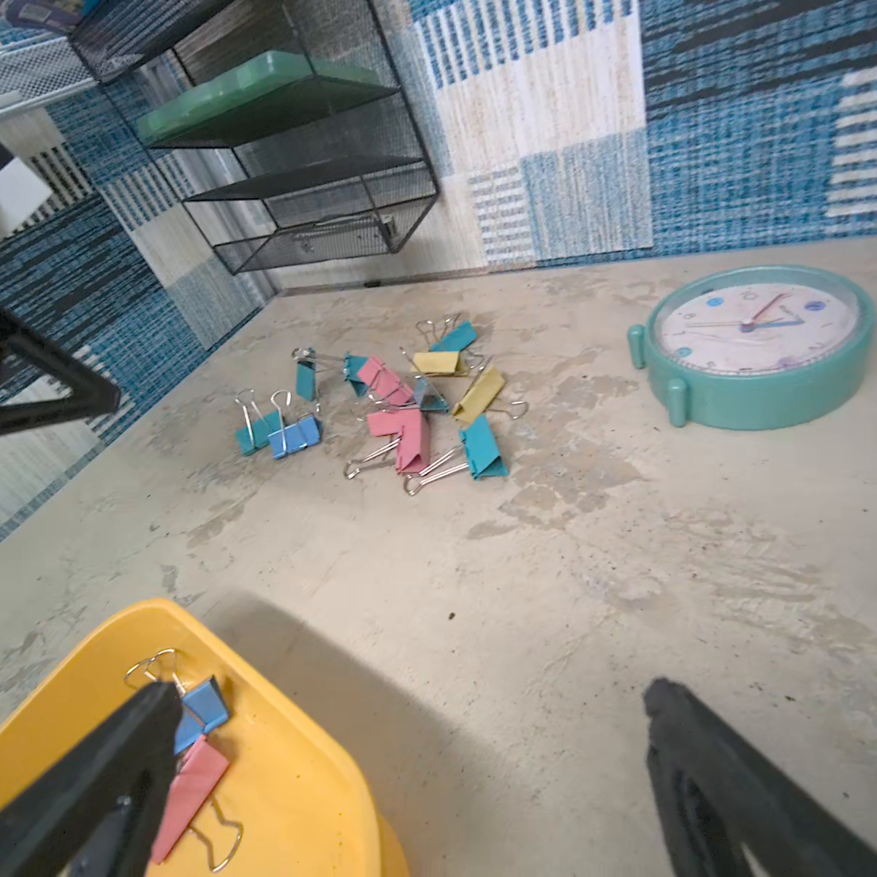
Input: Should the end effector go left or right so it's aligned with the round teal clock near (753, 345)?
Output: Right, I think.
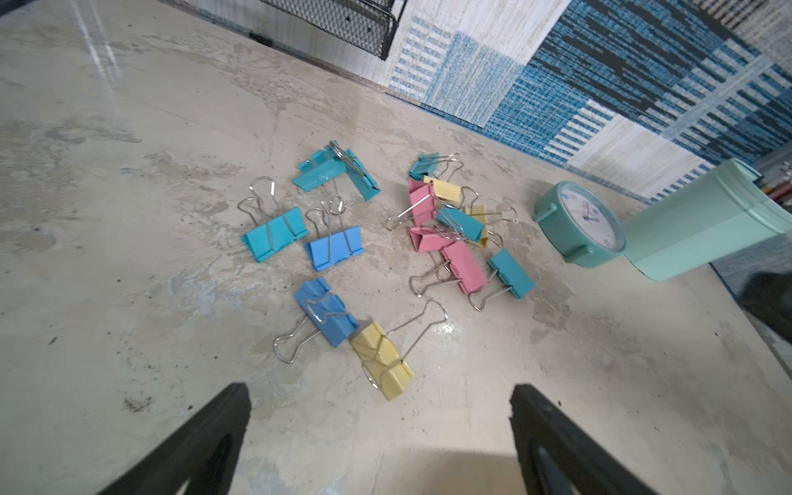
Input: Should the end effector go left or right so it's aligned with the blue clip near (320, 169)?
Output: Left, I think.
